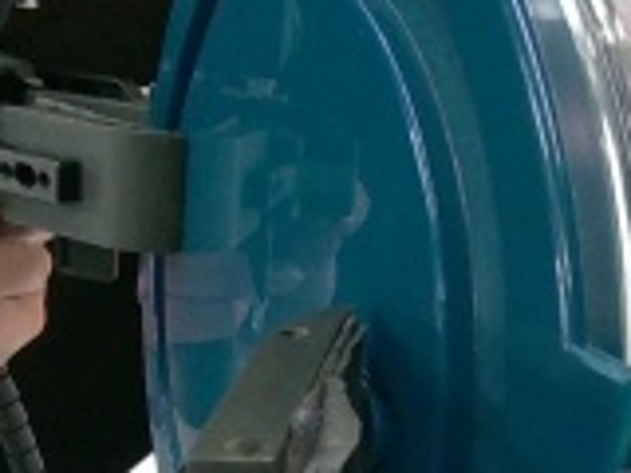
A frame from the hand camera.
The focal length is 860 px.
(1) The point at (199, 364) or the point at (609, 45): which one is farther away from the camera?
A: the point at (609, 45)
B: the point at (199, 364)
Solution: B
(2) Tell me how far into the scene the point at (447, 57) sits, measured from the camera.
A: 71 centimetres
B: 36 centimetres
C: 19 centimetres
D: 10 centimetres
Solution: D
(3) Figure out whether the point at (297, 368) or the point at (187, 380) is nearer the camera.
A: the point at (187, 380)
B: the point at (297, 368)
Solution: B
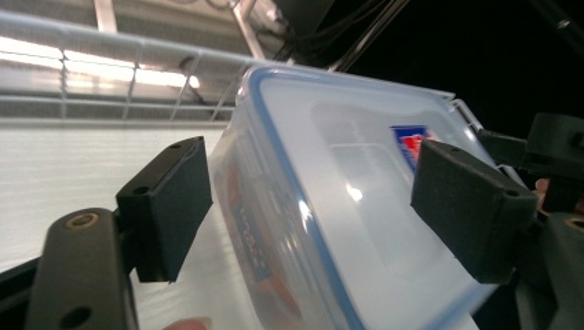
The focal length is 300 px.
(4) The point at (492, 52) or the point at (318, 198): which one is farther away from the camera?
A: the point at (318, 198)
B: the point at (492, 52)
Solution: B
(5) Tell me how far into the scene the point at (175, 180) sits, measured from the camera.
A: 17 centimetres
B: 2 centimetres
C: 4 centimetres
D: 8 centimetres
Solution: D
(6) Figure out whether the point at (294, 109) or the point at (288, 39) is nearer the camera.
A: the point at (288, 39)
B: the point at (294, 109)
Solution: B
